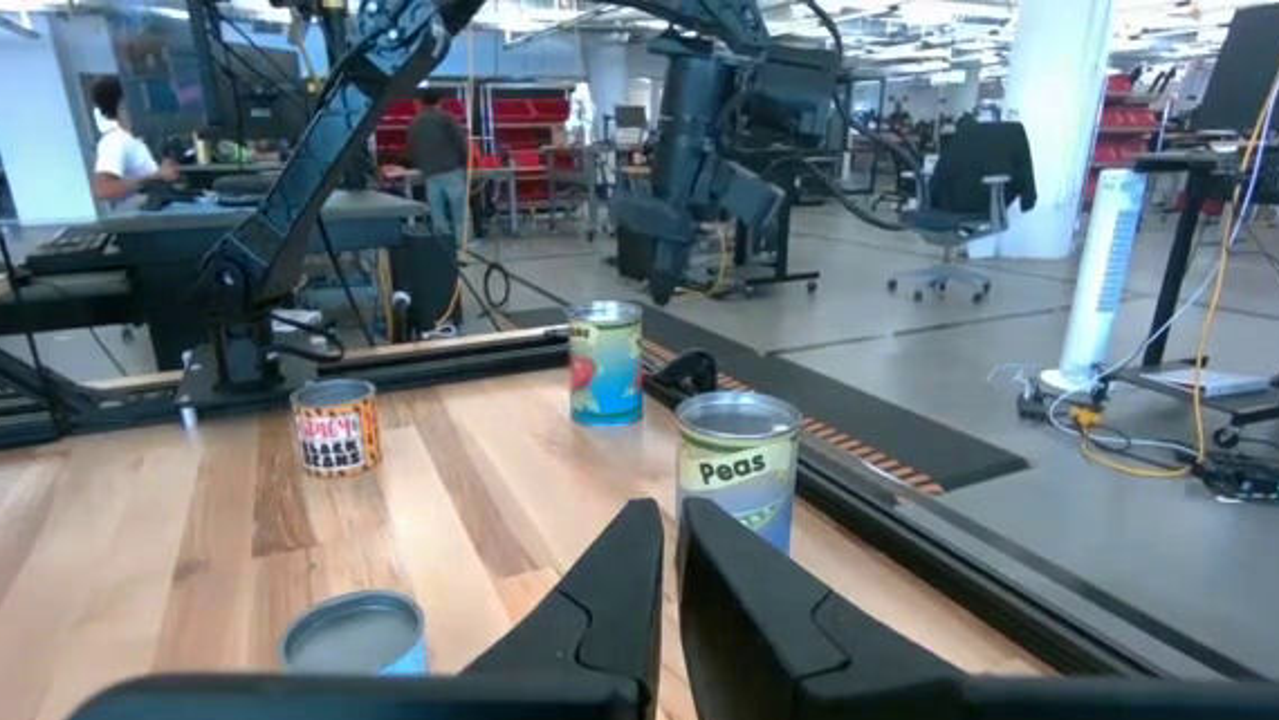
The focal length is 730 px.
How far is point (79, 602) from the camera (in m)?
0.42
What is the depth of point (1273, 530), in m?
2.00
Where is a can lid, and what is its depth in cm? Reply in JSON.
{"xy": [734, 416], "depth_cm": 40.5}
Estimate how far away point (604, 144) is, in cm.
482.3
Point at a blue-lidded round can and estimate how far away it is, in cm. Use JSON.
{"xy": [355, 638], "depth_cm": 35.1}
